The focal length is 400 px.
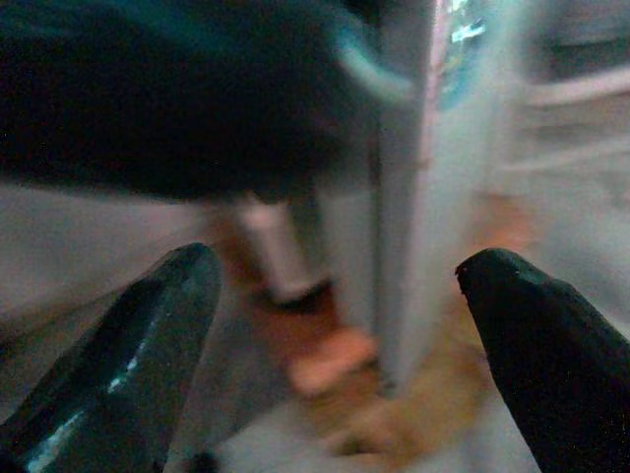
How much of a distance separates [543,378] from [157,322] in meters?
0.07

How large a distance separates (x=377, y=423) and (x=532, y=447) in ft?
2.77

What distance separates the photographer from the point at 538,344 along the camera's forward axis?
0.238 ft

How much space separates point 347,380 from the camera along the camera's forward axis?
0.88m

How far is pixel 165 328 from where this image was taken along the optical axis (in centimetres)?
7.1

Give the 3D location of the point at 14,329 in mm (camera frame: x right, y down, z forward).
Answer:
(-766, 245, 1010)

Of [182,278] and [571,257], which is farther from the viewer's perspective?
[571,257]

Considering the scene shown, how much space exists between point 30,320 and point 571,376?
1251 millimetres

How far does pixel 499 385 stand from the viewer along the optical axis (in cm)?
8.7

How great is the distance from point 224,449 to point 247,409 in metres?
0.09

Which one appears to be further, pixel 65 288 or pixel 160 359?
pixel 65 288

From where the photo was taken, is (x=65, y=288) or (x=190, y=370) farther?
(x=65, y=288)

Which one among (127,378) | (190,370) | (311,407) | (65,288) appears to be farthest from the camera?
(65,288)

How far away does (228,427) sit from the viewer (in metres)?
0.85

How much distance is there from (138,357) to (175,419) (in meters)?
0.02

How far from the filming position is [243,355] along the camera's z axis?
0.92 meters

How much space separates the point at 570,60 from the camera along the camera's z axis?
0.84m

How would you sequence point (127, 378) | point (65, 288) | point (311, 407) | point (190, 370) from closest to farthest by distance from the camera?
point (127, 378), point (190, 370), point (311, 407), point (65, 288)

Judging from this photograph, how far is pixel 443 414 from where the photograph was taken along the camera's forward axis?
2.716 feet

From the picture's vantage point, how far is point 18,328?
39.93 inches

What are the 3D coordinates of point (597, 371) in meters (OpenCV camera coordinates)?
(0.043, 0.021, 0.060)

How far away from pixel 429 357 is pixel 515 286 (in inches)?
34.18

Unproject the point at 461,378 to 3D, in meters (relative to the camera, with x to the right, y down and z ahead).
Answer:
(0.314, 0.313, 0.854)
